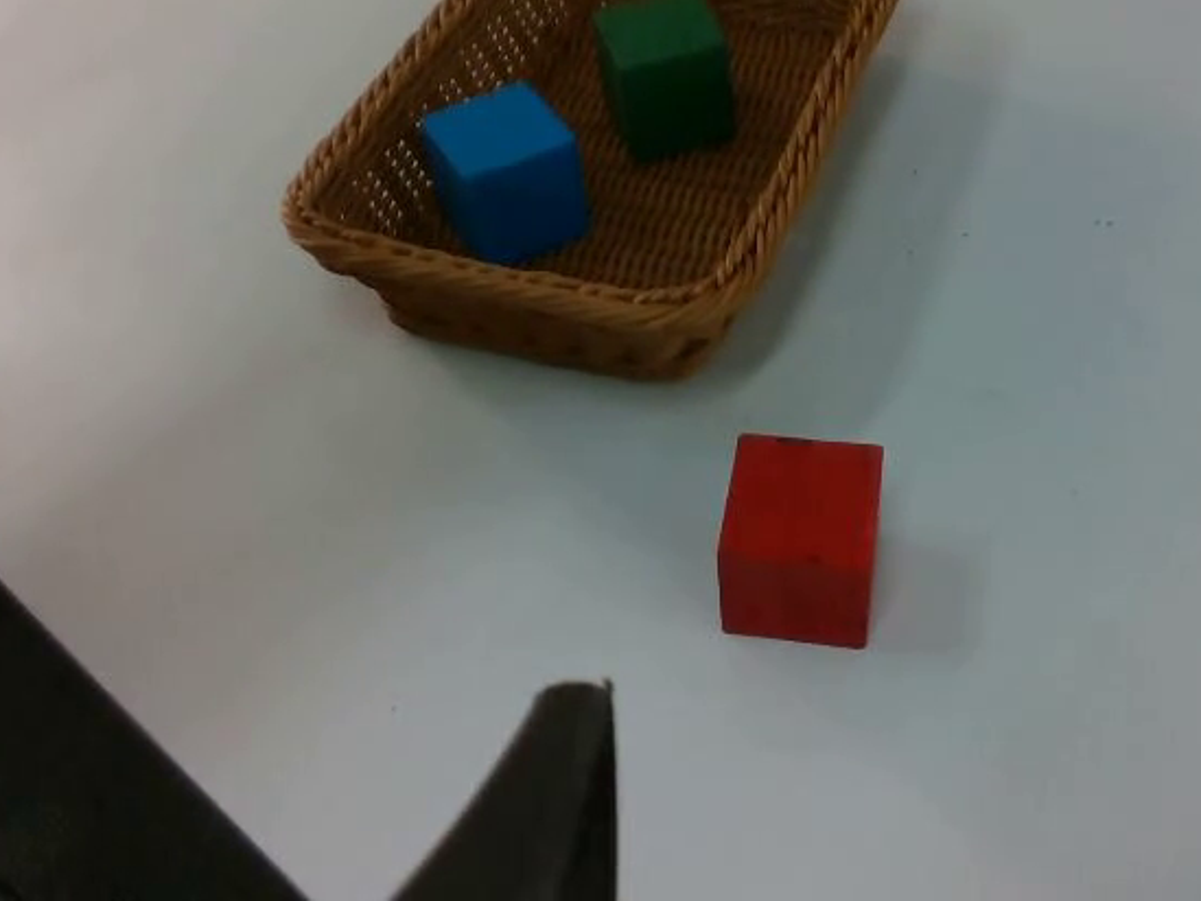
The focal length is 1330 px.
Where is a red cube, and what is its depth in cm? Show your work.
Pixel: (803, 536)
Opposite edges: (790, 638), (807, 440)
Size in pixels = sqrt((807 - 790)^2 + (638 - 440)^2) = 199 px
True size: about 6.7 cm
Depth = focal length * true size / size in pixels = 1330 * 6.7 / 199 = 44.8 cm
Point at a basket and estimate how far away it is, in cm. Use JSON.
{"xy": [539, 316], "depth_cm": 50.3}
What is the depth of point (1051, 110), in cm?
62.8
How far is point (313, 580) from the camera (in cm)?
48.4
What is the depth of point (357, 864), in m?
0.41
